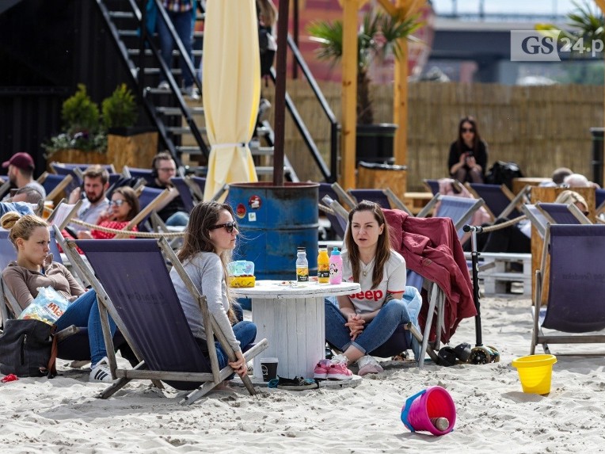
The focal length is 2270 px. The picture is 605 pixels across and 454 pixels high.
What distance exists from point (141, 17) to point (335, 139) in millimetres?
2574

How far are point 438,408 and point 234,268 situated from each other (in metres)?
1.96

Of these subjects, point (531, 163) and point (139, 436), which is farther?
point (531, 163)

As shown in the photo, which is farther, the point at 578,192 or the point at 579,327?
the point at 578,192

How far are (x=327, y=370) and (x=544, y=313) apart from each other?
253 cm

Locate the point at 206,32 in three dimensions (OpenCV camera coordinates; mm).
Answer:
(-717, -1451, 16948)

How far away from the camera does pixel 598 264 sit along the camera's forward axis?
12.1 meters

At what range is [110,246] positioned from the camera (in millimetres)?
9521

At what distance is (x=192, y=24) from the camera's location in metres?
25.4

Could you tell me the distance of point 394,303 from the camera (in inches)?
446

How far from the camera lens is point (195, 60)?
2768 centimetres

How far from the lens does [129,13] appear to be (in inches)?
1052

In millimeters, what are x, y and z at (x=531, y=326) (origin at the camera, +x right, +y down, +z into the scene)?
(1492, 644, 14797)

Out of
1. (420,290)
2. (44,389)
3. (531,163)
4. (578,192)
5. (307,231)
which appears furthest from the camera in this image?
(531,163)

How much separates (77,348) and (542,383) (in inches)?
93.3

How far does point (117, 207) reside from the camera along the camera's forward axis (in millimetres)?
16674

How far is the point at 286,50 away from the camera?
15304 millimetres

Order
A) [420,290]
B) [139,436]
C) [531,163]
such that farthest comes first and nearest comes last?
[531,163]
[420,290]
[139,436]

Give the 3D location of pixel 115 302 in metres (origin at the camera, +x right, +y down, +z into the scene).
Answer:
(-0.81, 0.33, 9.90)

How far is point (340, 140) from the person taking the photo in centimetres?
2798

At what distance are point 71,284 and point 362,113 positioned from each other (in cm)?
1674

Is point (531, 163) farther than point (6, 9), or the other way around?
point (531, 163)

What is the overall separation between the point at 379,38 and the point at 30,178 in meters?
10.5
